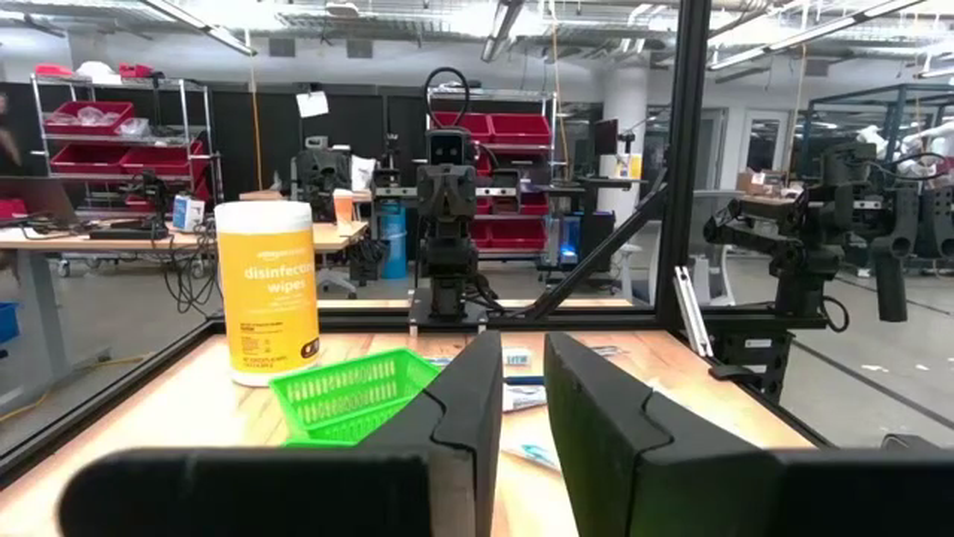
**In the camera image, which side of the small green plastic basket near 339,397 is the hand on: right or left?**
right

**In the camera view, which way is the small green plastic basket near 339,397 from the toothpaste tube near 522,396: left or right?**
left

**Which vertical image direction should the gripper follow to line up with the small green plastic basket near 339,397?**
down

